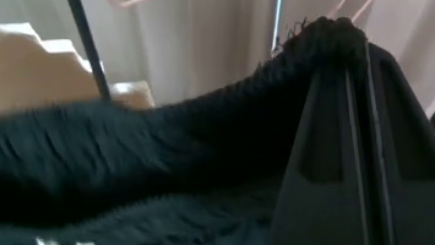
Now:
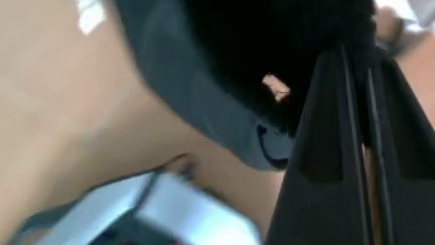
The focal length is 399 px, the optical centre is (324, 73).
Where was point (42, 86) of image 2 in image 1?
out of view
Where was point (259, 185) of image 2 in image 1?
out of view
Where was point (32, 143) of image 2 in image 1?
out of view
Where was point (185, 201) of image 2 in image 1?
out of view
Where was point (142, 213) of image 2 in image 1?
out of view
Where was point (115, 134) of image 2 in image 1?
out of view
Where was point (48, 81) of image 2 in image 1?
out of view
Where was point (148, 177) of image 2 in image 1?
out of view
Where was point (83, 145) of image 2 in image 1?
out of view
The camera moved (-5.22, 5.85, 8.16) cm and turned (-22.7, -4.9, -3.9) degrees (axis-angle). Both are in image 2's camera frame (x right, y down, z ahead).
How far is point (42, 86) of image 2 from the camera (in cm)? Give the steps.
In image 1: out of view, so can't triangulate
Depth ≈ 112.8 cm
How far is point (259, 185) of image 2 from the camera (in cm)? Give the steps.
In image 1: out of view, so can't triangulate
Depth ≈ 115.0 cm
